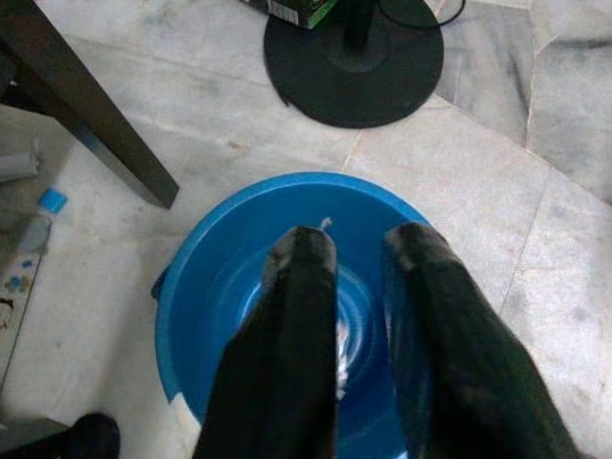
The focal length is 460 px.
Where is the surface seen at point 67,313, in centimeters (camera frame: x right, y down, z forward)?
(-31.8, 11.2, 63.3)

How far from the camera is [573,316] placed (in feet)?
2.112

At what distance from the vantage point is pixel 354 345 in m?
0.609

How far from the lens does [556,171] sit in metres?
0.691

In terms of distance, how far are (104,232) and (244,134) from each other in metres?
0.241

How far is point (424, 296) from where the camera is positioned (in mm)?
69

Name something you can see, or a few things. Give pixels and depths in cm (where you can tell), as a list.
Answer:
- dark furniture leg [69,104]: 36.7 cm
- blue bucket [201,296]

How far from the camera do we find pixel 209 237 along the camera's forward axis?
0.409 metres

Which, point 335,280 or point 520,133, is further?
point 520,133

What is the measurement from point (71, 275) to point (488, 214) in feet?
1.952

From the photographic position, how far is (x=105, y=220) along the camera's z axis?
0.660 metres

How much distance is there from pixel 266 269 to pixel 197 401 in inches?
13.23

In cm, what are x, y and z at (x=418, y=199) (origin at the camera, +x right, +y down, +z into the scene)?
(16.4, -4.3, 67.5)

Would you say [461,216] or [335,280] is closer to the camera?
[335,280]

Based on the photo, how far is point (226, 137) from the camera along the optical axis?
0.691 m

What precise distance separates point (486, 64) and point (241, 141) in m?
0.410

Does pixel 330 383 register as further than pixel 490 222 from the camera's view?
No

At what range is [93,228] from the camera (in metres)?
0.658
